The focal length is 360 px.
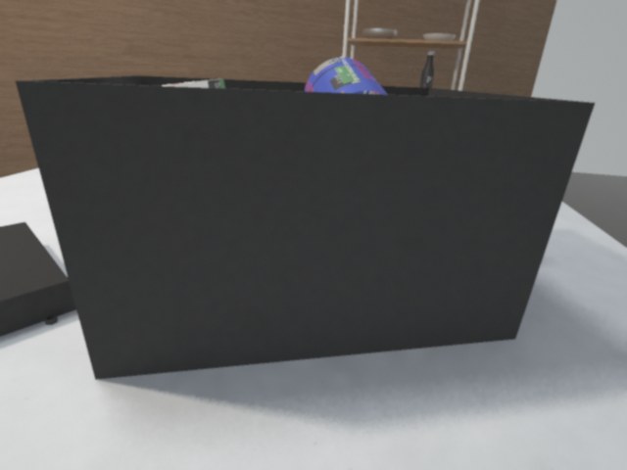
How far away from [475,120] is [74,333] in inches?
15.27

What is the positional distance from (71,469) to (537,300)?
0.463 meters

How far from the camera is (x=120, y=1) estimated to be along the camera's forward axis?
1965mm

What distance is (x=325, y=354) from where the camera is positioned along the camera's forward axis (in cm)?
32.2

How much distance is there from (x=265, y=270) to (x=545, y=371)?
261 mm

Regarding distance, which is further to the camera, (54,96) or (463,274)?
(463,274)

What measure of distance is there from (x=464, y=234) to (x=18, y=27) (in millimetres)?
2408

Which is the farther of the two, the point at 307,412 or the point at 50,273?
the point at 50,273

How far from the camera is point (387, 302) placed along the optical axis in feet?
1.018

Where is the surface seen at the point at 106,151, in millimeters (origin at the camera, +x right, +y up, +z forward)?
(-127, 52, 223)

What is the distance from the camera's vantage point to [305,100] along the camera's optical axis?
23.2 centimetres

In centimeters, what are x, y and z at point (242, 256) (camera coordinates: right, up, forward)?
(-5.3, -1.6, 26.9)

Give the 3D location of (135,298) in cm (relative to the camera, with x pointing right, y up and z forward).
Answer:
(-13.1, -4.6, 26.7)

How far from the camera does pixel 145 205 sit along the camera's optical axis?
24.1 cm

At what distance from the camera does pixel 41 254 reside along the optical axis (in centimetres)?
40.2

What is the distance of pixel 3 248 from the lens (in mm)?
411

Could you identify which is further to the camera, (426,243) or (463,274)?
(463,274)

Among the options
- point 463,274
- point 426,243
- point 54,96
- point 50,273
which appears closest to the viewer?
point 54,96

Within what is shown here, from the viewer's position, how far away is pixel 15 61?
1.832 meters

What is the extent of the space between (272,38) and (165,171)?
8.487 feet

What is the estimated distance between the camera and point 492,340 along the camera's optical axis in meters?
0.352

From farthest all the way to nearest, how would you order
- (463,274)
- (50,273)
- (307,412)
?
1. (50,273)
2. (463,274)
3. (307,412)

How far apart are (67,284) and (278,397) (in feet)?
0.787
